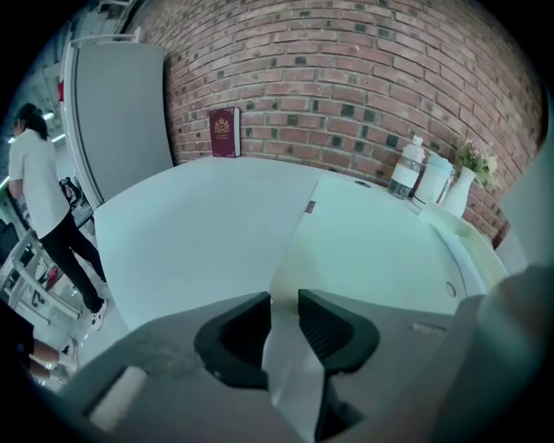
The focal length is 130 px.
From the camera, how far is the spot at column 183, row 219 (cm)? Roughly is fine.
21 cm
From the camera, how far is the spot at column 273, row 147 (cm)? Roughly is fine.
51 cm
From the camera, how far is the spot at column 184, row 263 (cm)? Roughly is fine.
15 cm
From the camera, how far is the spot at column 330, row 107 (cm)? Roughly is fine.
35 cm
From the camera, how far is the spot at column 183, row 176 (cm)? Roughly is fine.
36 cm
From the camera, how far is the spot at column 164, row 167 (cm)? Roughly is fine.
65 cm
